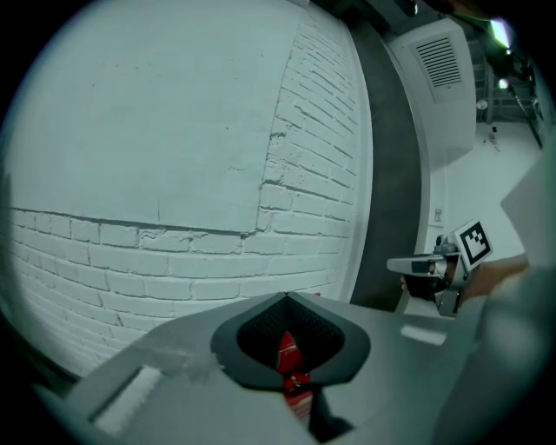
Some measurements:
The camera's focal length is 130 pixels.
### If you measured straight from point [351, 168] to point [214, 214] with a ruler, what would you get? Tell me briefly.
Estimated: 49.1 cm.

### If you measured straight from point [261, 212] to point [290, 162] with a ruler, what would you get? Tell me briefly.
Estimated: 15.6 cm.

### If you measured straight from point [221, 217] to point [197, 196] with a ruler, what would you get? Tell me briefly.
Estimated: 6.9 cm.

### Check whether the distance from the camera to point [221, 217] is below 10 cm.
Nope

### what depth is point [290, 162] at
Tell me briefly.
Looks like 33.4 cm.

